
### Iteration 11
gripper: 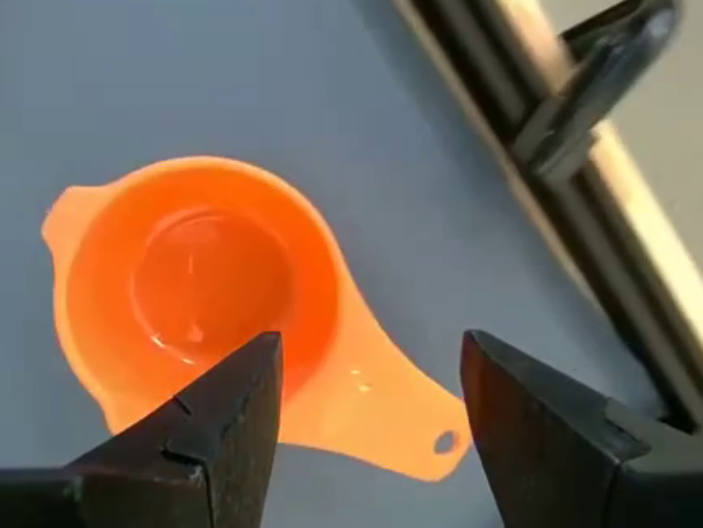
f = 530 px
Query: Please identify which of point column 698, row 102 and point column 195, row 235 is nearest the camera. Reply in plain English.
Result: Closer: point column 195, row 235
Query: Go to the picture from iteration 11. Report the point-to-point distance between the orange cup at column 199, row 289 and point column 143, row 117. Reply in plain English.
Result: Somewhere around 2.7 inches.
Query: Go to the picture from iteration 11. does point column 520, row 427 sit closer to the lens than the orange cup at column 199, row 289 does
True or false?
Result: True.

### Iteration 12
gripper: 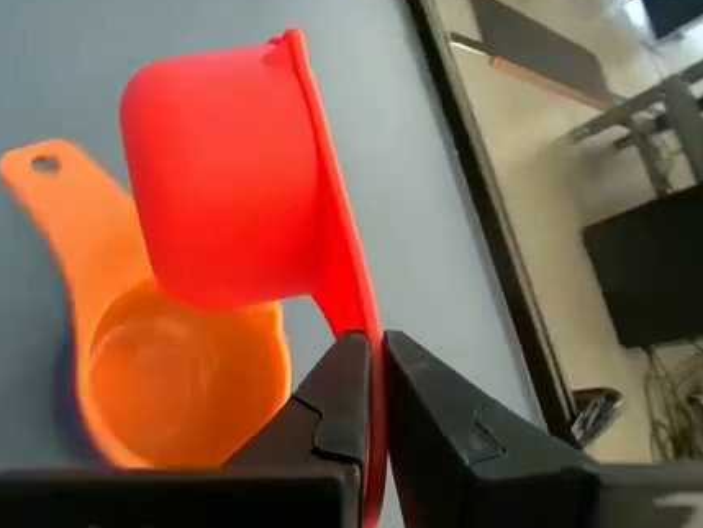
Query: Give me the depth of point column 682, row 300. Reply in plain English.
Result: Roughly 93.5 inches.
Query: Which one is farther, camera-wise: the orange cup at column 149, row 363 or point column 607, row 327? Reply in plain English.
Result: Point column 607, row 327, I'd say.
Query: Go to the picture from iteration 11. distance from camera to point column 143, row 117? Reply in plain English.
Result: Close to 8.0 inches.
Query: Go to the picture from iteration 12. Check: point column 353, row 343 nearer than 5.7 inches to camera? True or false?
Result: True.

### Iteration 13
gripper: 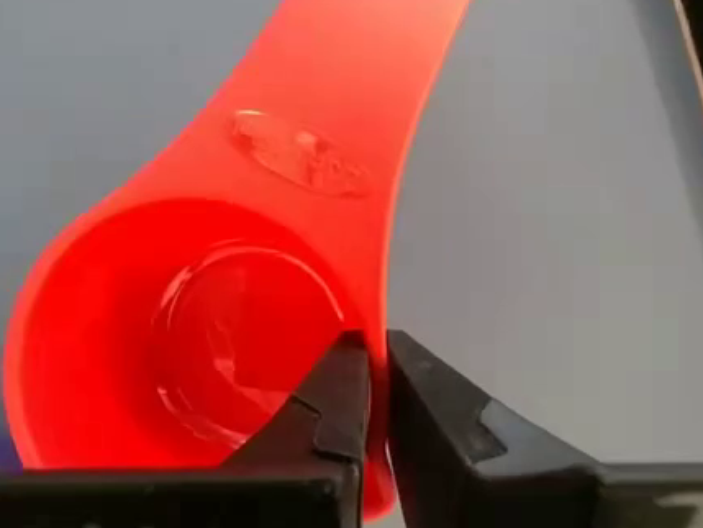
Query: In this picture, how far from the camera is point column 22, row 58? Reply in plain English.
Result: About 7.5 inches from the camera.
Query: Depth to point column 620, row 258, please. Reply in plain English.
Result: Depth: 8.6 inches.
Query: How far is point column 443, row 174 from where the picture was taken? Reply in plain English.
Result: I'd estimate 8.2 inches.
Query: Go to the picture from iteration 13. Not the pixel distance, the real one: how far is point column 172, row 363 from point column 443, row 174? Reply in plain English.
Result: roughly 4.9 inches
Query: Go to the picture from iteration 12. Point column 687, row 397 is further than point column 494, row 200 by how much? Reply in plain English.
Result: Roughly 88.6 inches farther from the camera.

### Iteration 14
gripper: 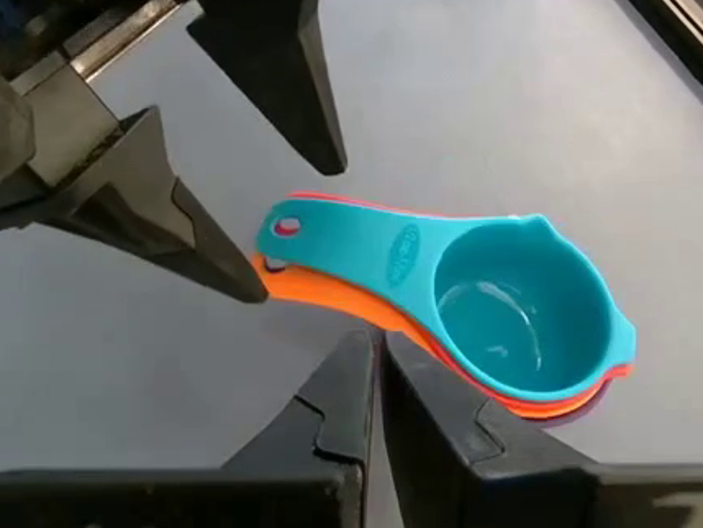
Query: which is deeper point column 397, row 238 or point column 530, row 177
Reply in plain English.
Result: Point column 530, row 177, by depth.
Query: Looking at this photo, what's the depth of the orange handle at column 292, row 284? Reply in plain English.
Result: Close to 7.9 inches.
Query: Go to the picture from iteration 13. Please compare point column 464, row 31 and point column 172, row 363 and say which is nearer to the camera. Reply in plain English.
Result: Point column 172, row 363 is closest.
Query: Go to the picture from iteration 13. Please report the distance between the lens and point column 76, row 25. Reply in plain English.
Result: The depth is 7.5 inches.
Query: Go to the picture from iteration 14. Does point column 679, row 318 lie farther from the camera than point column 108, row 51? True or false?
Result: True.
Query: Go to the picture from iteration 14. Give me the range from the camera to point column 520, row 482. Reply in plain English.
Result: That's 1.8 inches.
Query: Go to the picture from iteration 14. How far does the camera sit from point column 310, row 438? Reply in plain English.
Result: Estimated at 2.5 inches.
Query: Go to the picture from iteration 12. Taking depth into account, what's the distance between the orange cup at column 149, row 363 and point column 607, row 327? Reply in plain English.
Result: Roughly 102.1 inches in a straight line.
